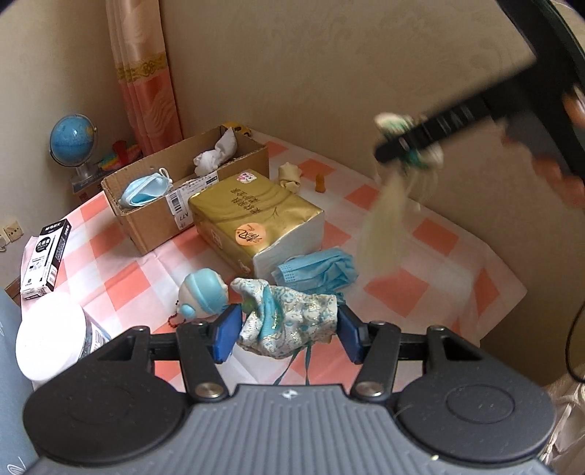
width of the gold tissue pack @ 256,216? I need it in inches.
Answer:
The span of the gold tissue pack @ 256,216 from edge to edge is 4.3 inches.
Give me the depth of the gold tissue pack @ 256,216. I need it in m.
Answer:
Looking through the camera, the gold tissue pack @ 256,216 is about 0.273 metres away.
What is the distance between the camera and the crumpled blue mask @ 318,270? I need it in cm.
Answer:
Looking through the camera, the crumpled blue mask @ 318,270 is about 26.3 centimetres away.
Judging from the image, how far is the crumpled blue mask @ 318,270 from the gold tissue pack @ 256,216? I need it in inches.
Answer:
Measured point to point, the crumpled blue mask @ 318,270 and the gold tissue pack @ 256,216 are 3.3 inches apart.
